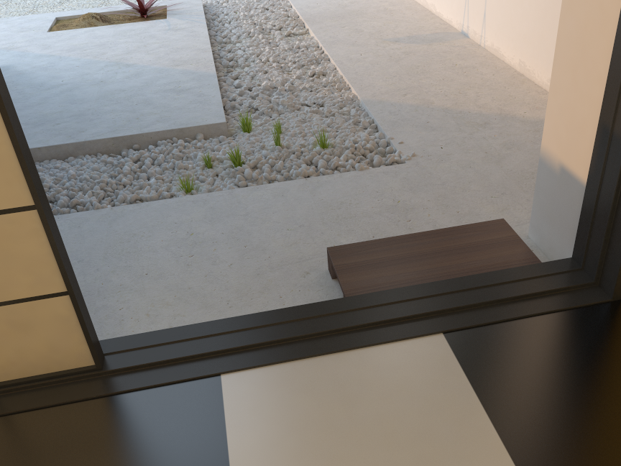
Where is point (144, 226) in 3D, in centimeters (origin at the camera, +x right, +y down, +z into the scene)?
(-73, -2, 281)

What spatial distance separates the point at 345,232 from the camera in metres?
2.64

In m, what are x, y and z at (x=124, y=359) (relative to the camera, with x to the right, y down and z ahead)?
(-0.54, 0.37, 1.86)

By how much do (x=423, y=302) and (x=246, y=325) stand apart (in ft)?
1.83

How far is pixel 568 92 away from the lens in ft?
6.84

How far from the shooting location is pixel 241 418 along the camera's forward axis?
165 cm

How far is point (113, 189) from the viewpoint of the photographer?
3.18 meters

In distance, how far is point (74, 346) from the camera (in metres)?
1.78

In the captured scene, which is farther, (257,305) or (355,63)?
(355,63)

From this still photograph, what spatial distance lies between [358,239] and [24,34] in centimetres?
437

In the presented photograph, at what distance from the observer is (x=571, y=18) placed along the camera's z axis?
79.4 inches

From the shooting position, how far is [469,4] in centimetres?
476

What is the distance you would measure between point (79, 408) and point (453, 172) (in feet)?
6.56

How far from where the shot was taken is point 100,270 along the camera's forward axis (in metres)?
2.54

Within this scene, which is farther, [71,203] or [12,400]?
[71,203]

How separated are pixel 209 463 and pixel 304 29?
4.68 metres

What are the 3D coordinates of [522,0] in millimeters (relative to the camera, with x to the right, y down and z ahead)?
(1305, -1428, 3977)

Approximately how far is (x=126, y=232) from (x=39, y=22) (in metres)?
4.07

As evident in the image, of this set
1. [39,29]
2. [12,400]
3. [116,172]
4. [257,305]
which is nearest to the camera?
[12,400]

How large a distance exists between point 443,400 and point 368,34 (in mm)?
4007

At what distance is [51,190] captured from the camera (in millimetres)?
3143

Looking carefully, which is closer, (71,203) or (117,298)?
(117,298)

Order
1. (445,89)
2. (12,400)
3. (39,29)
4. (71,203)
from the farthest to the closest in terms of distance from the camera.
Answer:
(39,29)
(445,89)
(71,203)
(12,400)
